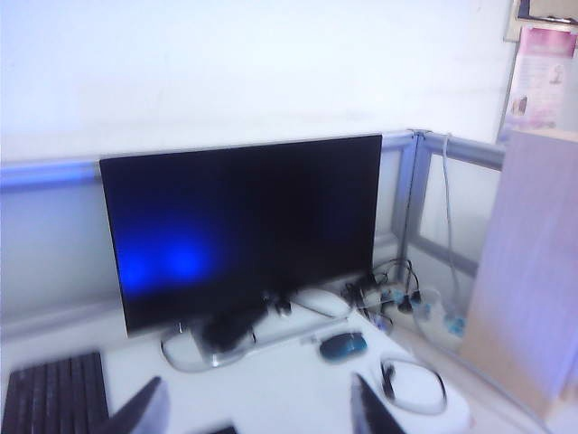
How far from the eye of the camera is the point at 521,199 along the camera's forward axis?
71.2cm

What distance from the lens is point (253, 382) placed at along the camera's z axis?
749mm

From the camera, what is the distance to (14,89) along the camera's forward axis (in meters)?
0.638

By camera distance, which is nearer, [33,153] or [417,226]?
[33,153]

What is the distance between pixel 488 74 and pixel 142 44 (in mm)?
924

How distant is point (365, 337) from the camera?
86.8cm

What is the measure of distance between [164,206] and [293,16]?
1.472 ft

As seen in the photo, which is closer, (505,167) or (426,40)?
(505,167)

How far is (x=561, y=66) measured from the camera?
1.298 metres

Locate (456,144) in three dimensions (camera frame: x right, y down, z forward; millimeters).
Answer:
(356, -164, 916)

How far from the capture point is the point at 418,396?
2.390 ft

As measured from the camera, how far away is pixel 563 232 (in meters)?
0.658

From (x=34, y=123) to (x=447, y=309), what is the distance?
91.5 centimetres

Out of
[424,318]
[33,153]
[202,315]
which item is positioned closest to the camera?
[33,153]

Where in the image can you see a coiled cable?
(414,386)

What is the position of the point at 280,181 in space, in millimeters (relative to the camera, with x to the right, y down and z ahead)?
(-30, -68, 759)

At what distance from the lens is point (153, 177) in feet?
2.146

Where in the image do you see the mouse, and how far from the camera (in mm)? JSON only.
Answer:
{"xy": [344, 344], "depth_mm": 802}

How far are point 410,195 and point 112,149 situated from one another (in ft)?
2.336
